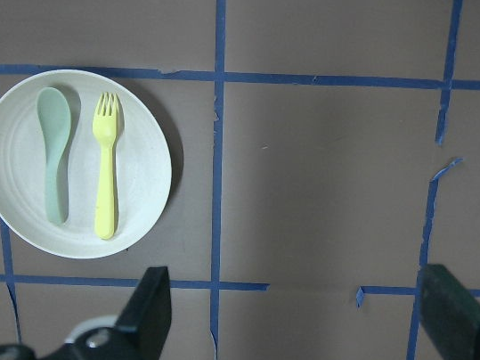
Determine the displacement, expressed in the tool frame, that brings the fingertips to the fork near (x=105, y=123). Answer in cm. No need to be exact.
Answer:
In the tool frame, the offset from the fingertips to the fork near (x=105, y=123) is 18 cm left, 4 cm up and 27 cm forward.
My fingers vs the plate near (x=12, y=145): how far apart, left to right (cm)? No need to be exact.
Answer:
Close to 29 cm left.
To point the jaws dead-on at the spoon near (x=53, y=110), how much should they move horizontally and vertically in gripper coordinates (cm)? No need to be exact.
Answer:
The gripper should go 23 cm left and 5 cm up.
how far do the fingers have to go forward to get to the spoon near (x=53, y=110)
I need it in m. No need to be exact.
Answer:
0.27 m from the fingertips.
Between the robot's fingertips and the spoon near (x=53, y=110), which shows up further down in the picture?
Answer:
The robot's fingertips are further down in the picture.
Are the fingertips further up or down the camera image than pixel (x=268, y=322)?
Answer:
In the camera image, the fingertips appear further up.
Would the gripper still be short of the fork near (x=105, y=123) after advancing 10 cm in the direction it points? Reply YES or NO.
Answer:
YES.
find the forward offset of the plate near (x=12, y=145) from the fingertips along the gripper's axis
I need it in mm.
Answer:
Something like 284 mm.
